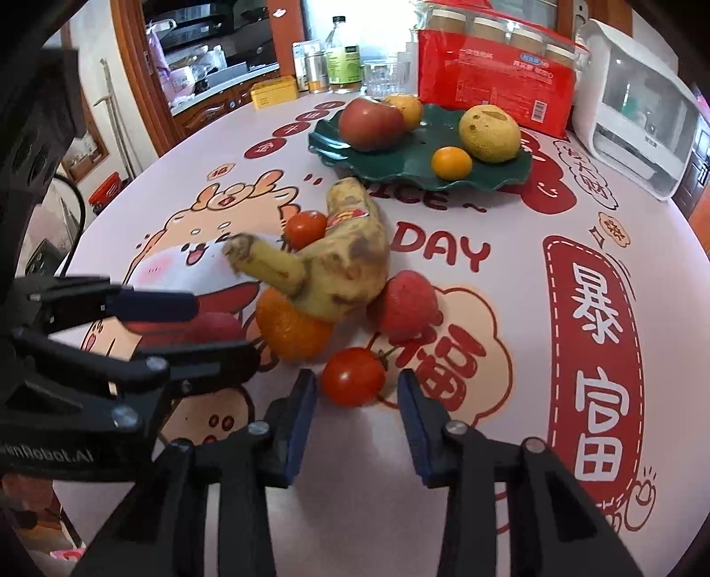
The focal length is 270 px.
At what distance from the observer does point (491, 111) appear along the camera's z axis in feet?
0.661

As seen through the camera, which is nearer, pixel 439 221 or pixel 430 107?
pixel 439 221

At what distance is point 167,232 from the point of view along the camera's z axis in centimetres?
21.9

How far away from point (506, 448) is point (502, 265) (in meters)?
0.132

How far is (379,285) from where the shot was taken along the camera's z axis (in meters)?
0.110

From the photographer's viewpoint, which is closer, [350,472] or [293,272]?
[293,272]

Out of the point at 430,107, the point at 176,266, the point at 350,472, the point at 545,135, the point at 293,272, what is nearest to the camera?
the point at 293,272

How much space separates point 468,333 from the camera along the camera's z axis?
139 mm

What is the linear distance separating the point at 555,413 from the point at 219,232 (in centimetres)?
27.2

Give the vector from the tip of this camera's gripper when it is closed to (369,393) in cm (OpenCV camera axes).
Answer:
(0.5, 0.1, -1.8)

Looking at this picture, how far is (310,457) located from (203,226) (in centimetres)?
21.3

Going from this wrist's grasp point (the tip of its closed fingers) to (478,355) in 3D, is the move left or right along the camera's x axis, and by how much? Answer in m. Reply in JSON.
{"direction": "right", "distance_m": 0.064}

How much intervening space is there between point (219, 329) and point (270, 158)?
9.65 inches

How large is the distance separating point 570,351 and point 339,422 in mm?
141

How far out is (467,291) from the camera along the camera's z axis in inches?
6.08

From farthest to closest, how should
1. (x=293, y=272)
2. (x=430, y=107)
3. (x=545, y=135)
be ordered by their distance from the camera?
(x=545, y=135), (x=430, y=107), (x=293, y=272)

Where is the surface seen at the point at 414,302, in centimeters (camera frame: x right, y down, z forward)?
(2.6, -0.1, 11.7)

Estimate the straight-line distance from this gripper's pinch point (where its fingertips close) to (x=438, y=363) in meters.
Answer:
0.042

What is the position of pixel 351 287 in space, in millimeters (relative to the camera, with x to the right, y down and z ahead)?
(-2, -6, 94)

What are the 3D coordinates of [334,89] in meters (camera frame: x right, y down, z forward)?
(-0.048, -0.478, 0.459)

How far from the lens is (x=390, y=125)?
216mm

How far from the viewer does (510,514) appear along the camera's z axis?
52 mm

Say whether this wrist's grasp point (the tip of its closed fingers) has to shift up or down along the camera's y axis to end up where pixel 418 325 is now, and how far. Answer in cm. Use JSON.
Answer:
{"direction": "up", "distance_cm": 2.7}

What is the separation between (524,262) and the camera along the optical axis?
165 mm

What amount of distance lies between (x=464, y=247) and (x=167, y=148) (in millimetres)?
1338

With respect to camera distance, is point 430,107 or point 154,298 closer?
point 154,298

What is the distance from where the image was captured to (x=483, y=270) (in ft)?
0.535
